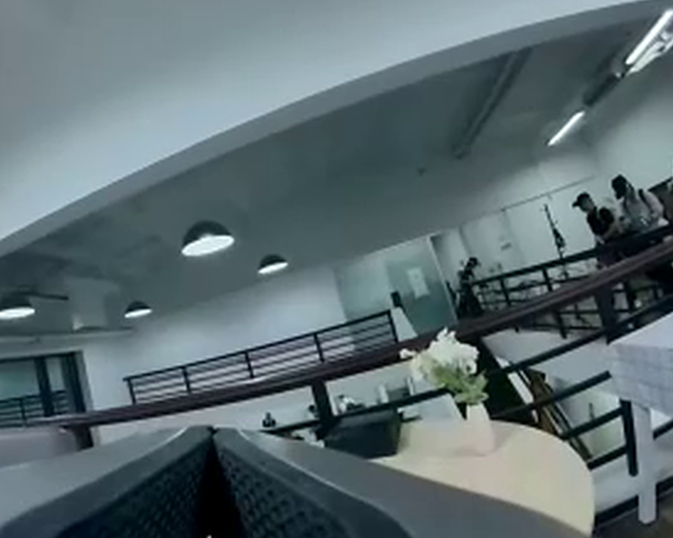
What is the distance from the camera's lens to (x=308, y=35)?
1.40 m

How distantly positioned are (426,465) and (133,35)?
2.12 m

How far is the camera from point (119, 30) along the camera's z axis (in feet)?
4.85

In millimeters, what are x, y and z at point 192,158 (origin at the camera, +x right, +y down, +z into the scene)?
(-595, -479, 1455)

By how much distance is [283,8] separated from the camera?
142.9 cm

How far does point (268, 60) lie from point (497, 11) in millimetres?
967

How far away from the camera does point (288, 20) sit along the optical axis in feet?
4.65

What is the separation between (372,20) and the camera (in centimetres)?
138.5

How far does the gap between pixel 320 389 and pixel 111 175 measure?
1.26m

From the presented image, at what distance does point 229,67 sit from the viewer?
1403 mm

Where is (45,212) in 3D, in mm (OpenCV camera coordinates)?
(-1355, -269, 1381)

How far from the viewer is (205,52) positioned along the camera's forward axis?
1428 millimetres

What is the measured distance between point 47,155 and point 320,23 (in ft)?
4.80

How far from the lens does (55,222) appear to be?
145.6 centimetres

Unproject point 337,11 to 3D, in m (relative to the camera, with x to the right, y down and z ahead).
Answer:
(0.061, -1.080, 1.406)

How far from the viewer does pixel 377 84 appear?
1426mm
